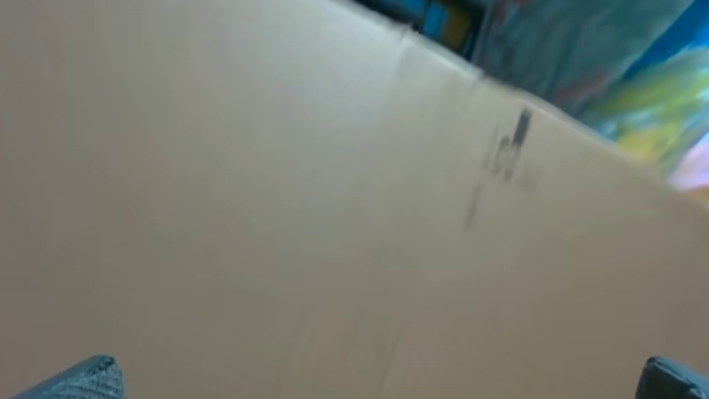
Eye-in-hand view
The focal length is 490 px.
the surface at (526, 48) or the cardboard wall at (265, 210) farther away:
The surface at (526, 48).
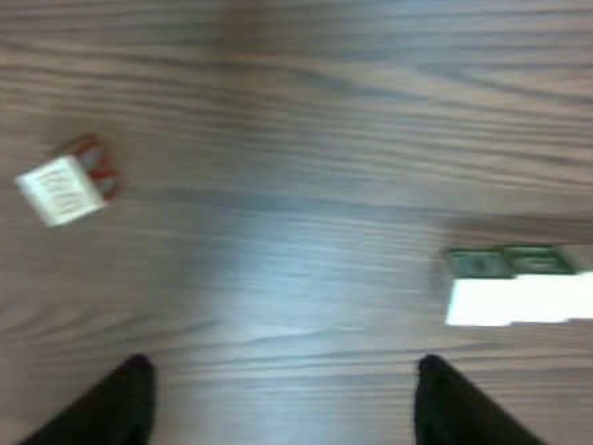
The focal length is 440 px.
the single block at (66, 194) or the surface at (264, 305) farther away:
The surface at (264, 305).
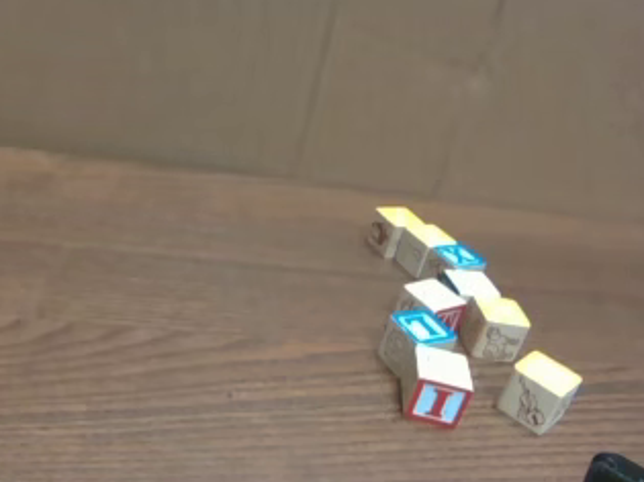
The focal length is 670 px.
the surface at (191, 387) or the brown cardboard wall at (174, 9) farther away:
The brown cardboard wall at (174, 9).
